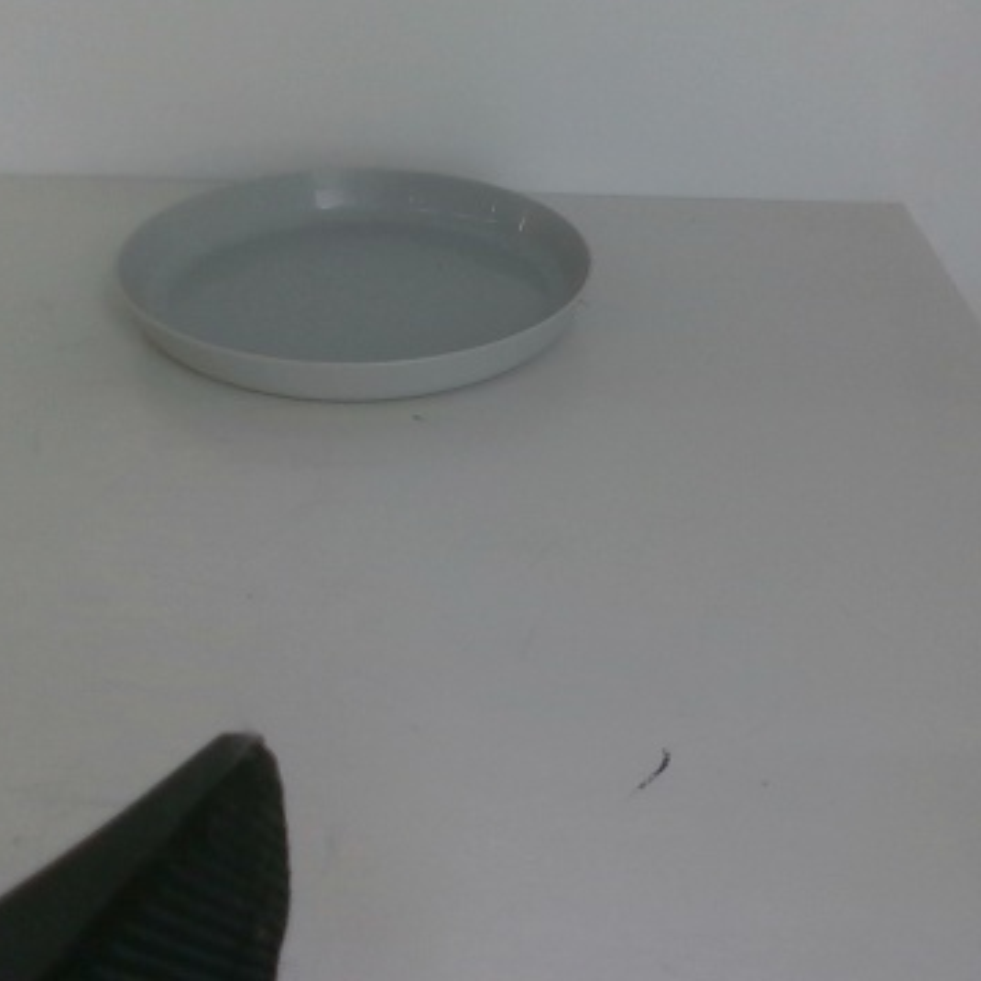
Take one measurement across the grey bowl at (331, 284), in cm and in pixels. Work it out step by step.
Actual span ≈ 18.2 cm
Edges: (119, 285), (583, 285)
Apparent span = 583 - 119 = 464 px
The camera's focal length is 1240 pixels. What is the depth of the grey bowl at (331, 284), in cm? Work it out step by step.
Depth = focal length × actual span / apparent span = 1240 × 18.2 / 464 = 48.6 cm
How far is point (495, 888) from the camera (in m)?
0.280
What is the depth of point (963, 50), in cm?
59.1
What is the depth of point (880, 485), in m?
0.419
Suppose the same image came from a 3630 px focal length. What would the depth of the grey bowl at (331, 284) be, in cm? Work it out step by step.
Depth = focal length × actual span / apparent span = 3630 × 18.2 / 464 = 142.4 cm
